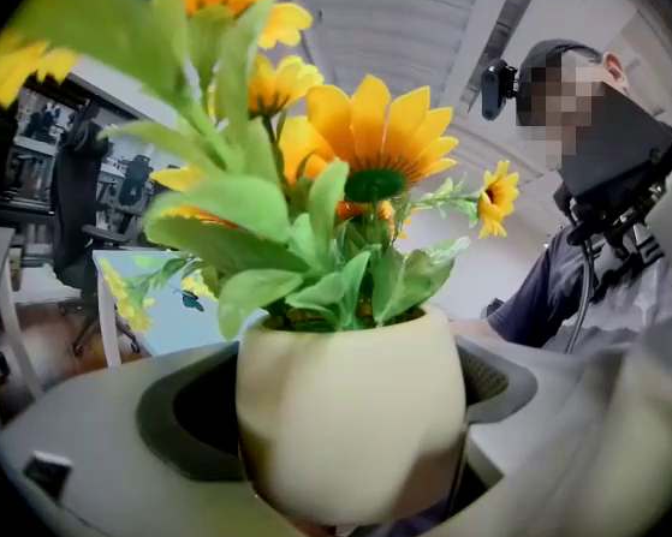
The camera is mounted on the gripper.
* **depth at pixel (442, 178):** 275 cm
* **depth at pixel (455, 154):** 200 cm
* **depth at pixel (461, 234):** 259 cm
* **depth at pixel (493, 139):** 135 cm
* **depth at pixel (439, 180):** 273 cm
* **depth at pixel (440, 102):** 107 cm
